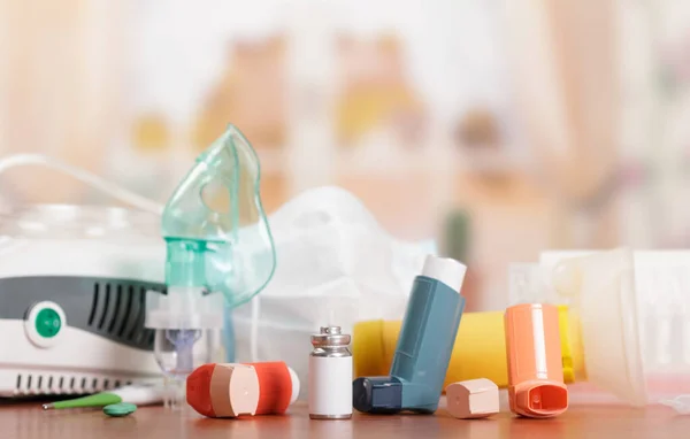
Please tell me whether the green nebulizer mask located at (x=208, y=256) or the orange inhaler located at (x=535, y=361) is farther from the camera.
The green nebulizer mask.
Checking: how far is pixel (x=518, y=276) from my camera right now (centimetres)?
77 cm.
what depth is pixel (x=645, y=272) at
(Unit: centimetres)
75 cm.
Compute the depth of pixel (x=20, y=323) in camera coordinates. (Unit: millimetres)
704 mm.
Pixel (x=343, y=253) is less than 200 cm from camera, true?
Yes.
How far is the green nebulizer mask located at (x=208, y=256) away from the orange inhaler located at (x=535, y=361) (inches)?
9 in.
